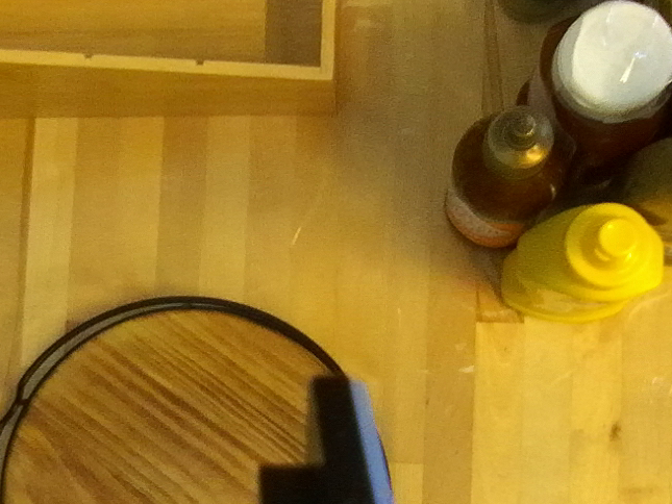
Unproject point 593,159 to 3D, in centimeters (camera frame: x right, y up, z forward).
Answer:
(12.9, 4.6, 57.7)

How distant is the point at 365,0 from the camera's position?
70.3cm

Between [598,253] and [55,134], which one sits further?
[55,134]

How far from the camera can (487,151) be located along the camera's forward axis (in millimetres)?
541

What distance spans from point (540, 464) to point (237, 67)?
11.41 inches

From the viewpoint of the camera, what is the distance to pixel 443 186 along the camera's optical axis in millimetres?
682

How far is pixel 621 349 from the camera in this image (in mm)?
661

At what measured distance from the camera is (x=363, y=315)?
67.1 centimetres

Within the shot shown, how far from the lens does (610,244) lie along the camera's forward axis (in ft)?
1.742

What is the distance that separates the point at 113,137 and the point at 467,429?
28.6cm

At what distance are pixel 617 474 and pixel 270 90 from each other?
301 millimetres

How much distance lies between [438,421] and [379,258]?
0.105m

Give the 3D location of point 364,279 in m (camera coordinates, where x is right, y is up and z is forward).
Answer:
(0.016, -0.018, 0.675)

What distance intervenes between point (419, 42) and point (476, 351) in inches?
7.66

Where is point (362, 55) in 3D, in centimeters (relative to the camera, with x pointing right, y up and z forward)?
(1.4, 12.1, 69.7)

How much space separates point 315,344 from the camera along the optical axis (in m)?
0.667

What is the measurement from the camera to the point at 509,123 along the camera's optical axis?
532 mm

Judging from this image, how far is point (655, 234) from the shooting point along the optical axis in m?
0.545

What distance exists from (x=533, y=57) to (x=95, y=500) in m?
0.377
